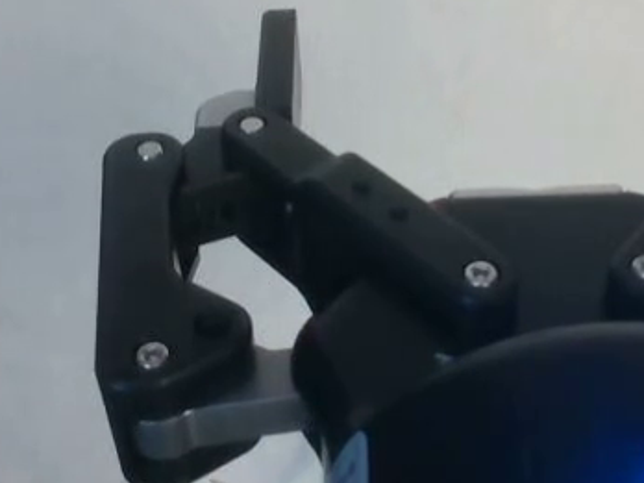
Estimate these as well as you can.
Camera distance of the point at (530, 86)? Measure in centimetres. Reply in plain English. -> Along the camera's viewing axis, the point at (530, 86) is 55.2 cm out.
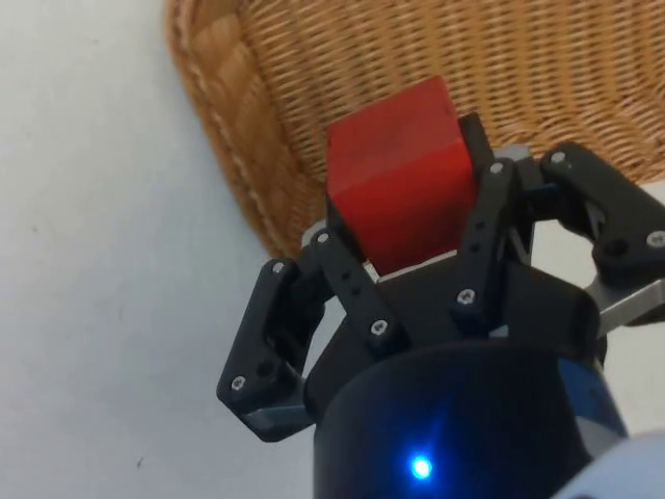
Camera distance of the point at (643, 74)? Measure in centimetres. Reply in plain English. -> Along the camera's viewing axis, the point at (643, 74) is 38.8 cm out.
